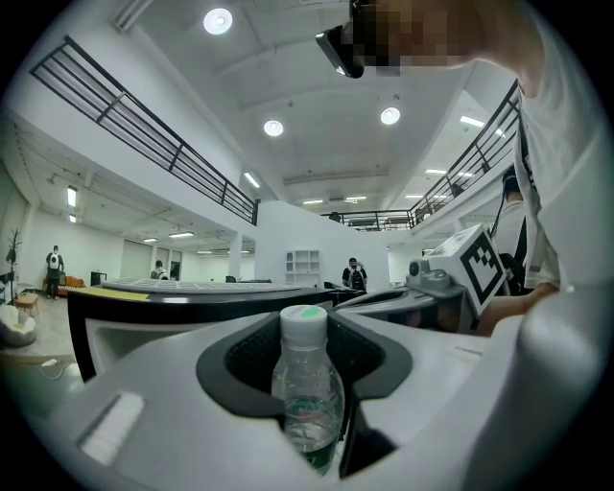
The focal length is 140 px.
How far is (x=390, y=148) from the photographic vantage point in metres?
4.459

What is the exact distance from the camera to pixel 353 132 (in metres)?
4.126

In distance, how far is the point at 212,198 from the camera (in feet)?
9.721

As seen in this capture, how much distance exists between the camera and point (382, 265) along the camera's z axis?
3791 millimetres

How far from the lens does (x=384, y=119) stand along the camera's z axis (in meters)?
2.772

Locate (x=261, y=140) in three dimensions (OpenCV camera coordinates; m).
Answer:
(-1.505, -3.758, 4.591)

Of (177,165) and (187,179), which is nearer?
(177,165)

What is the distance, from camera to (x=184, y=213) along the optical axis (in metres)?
2.350

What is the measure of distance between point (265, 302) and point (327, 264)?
3.887 metres

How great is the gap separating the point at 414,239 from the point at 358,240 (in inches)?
112.04

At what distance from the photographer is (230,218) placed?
3.547 m

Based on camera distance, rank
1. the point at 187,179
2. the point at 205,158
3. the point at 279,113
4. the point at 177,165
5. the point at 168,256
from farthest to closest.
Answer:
the point at 168,256
the point at 279,113
the point at 205,158
the point at 187,179
the point at 177,165

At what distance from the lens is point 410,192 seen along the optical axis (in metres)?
6.615

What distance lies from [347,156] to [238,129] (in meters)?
4.164

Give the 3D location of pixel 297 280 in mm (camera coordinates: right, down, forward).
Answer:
(-125, 1075, 3952)

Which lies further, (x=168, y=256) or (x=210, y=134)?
(x=168, y=256)

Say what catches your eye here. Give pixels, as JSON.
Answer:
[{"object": "bottle", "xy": [308, 384]}]

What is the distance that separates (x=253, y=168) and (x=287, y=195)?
322.7cm
